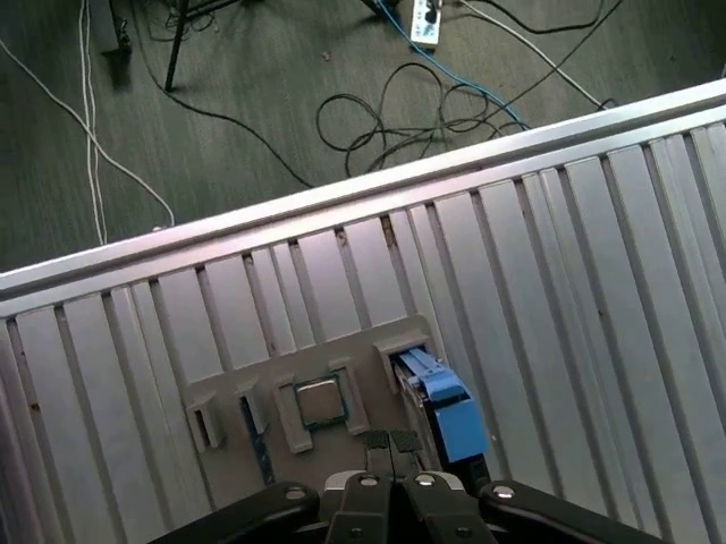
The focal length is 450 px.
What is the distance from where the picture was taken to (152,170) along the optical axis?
1211mm

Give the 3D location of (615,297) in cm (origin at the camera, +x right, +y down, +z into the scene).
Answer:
(22.2, 1.8, 38.8)

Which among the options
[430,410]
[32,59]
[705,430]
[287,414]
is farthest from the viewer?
[32,59]

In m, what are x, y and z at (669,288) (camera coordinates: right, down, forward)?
(0.271, 0.010, 0.391)

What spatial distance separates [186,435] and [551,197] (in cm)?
36.9

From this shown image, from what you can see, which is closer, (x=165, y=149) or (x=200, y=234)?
(x=200, y=234)

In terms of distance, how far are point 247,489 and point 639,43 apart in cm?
154.4

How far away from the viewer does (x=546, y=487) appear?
37.9cm

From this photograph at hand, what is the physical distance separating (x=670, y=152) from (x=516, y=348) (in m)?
0.223

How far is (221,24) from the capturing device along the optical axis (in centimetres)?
123.0

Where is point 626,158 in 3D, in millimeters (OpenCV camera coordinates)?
(235, -105, 393)

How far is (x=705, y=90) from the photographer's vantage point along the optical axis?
0.398 m

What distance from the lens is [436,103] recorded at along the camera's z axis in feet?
4.103

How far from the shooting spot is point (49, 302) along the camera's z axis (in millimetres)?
367

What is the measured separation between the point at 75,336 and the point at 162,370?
0.253ft

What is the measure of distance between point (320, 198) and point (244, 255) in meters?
0.081

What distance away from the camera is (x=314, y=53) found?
1.238 meters

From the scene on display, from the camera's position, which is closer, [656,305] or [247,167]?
[656,305]

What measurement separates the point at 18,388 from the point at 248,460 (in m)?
0.199

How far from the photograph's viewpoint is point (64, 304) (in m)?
0.369

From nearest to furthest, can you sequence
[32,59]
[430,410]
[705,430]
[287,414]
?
[430,410] → [287,414] → [705,430] → [32,59]

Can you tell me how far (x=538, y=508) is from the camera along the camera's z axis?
10.2 centimetres

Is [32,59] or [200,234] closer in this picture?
[200,234]
